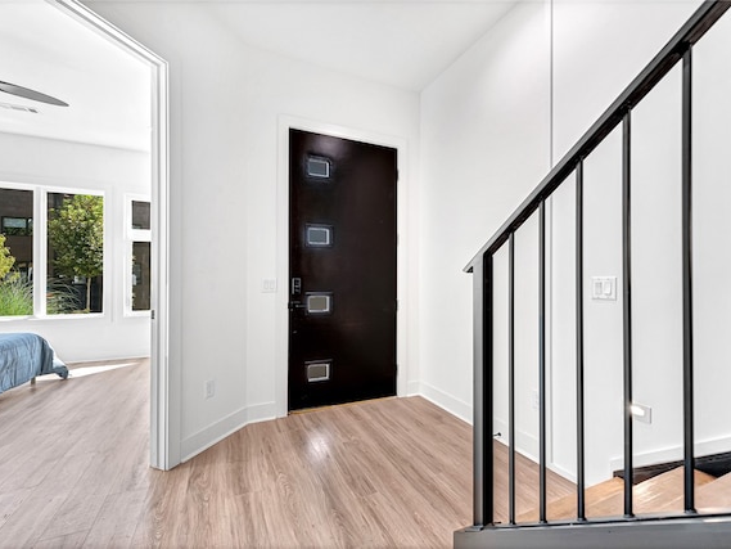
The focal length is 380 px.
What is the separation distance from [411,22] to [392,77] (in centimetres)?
66

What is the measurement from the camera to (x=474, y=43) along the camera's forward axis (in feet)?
8.87

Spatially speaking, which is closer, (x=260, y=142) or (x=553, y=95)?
(x=553, y=95)

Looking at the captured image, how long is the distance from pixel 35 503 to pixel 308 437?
4.46 feet

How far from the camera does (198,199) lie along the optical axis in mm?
2252

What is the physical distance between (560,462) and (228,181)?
258 centimetres

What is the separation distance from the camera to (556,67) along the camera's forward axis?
6.68 ft

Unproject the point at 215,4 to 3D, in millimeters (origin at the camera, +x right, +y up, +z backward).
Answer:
(-916, 1640, -2277)

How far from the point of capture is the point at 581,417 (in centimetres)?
93

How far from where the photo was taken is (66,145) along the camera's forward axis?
438 centimetres

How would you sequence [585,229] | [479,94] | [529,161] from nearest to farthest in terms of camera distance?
[585,229] → [529,161] → [479,94]

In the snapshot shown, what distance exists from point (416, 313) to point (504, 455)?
138 cm

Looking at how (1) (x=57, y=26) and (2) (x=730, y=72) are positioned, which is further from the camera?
(1) (x=57, y=26)

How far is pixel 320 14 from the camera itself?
240cm

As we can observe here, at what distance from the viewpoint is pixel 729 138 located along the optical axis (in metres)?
1.42

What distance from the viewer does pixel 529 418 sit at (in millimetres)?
2265

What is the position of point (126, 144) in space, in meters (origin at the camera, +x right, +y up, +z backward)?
(-2.89, 1.57, -4.52)

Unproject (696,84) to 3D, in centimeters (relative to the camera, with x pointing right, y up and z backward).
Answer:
(131, 75, -150)

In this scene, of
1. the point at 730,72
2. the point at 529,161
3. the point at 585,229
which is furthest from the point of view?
the point at 529,161

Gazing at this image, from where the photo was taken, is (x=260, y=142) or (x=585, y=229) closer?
(x=585, y=229)

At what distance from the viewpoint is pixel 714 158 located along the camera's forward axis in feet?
4.76

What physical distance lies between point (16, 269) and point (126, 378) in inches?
76.8

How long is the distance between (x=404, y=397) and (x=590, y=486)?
5.25ft
